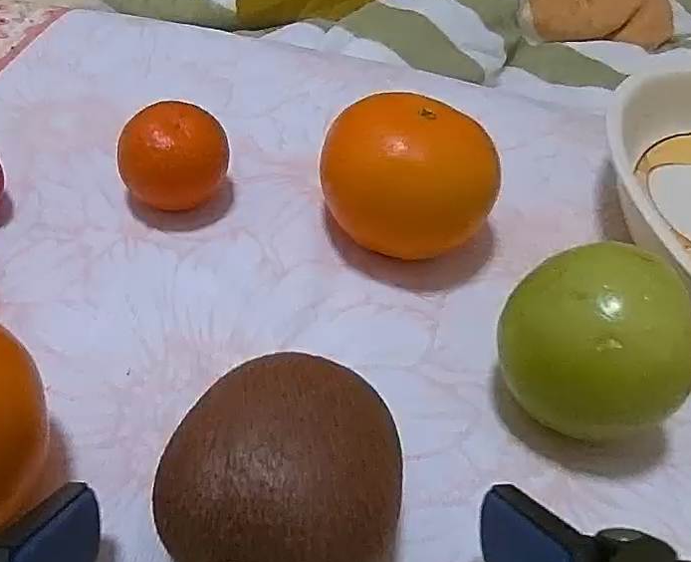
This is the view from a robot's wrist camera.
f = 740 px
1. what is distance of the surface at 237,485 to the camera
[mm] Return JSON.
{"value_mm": 141}
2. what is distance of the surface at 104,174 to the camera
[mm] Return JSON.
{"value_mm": 255}
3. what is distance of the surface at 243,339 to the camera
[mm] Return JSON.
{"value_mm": 212}
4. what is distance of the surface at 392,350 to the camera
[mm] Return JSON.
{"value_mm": 216}
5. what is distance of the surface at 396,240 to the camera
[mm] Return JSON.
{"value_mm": 225}
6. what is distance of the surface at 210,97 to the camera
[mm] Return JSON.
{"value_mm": 295}
